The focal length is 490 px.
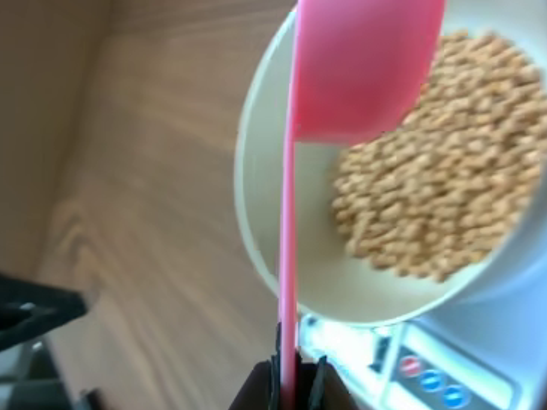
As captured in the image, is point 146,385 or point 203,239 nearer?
point 203,239

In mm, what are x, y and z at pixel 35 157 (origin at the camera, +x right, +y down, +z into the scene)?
(-427, -86, 885)

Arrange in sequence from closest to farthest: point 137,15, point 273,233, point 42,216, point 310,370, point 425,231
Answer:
point 310,370, point 425,231, point 273,233, point 137,15, point 42,216

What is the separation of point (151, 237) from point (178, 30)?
0.848ft

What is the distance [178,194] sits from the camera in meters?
0.537

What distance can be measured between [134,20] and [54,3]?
19.4 cm

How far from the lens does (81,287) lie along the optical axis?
727mm

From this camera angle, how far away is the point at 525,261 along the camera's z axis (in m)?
0.201

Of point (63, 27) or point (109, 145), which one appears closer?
point (109, 145)

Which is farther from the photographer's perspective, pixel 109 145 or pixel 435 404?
pixel 109 145

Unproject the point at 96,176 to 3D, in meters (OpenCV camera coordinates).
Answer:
(-0.270, -0.043, 0.750)

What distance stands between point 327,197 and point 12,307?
0.184 metres

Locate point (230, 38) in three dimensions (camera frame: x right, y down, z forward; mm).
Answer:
(-44, -173, 504)

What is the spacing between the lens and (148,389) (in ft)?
1.703

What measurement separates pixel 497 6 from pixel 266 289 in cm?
26.6

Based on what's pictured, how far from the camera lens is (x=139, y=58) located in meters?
0.690

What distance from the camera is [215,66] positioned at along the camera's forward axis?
0.516 m

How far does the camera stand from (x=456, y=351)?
23.5 cm

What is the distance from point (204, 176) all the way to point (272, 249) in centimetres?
26.5

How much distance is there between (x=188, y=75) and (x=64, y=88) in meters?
0.418

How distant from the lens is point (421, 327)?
0.832ft

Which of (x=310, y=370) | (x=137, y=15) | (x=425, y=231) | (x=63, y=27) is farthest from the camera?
(x=63, y=27)

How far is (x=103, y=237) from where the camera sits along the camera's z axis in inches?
27.07
